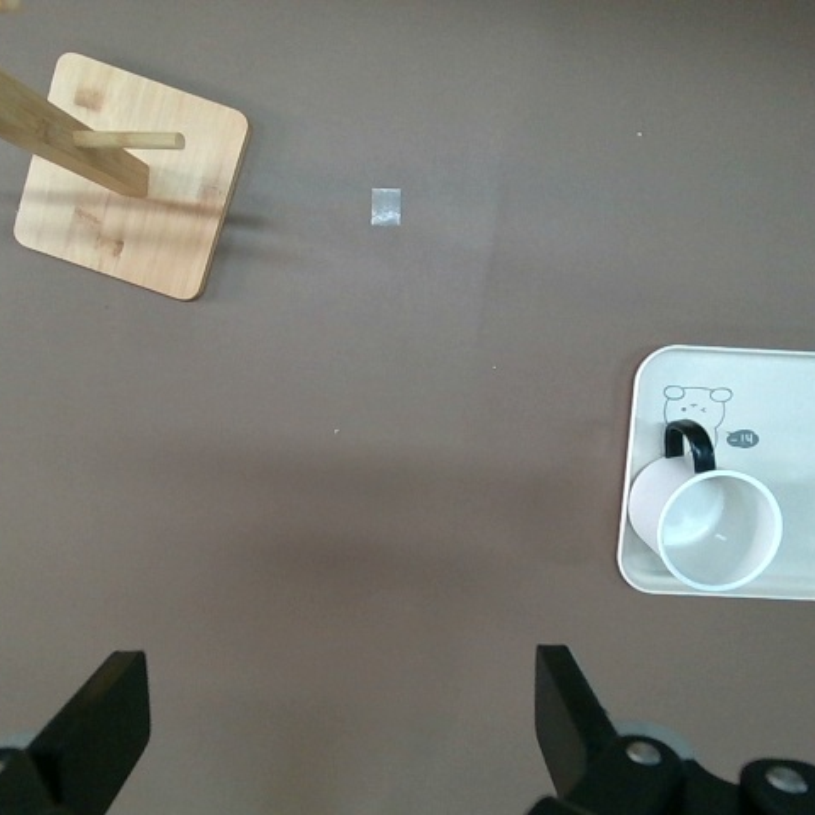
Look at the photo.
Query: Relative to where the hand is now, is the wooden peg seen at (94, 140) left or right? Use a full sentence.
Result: Relative to the gripper, the wooden peg seen at (94, 140) is on the left.
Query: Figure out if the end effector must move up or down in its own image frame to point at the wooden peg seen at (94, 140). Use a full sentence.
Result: Pointing the TCP at the wooden peg seen at (94, 140) means moving it in the image up.
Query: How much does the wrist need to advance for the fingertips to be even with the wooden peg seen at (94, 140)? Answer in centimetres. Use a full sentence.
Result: Looking down the gripper's axis, the fingertips are behind the wooden peg seen at (94, 140) by 25.1 centimeters.
